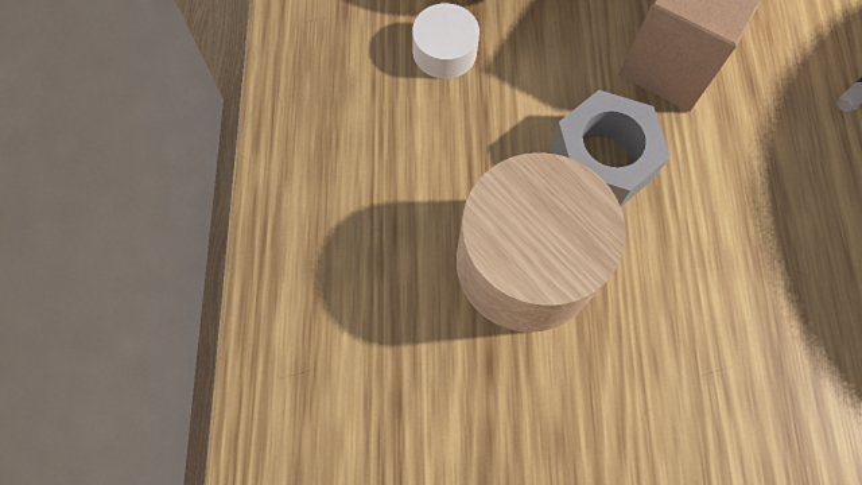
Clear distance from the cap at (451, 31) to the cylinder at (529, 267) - 6 cm
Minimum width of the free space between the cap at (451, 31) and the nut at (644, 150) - 5 cm
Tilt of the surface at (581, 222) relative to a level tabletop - 0°
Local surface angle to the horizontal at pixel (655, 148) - 0°
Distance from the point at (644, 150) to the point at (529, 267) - 8 cm
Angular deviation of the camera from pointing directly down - 20°
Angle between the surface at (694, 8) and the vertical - 90°
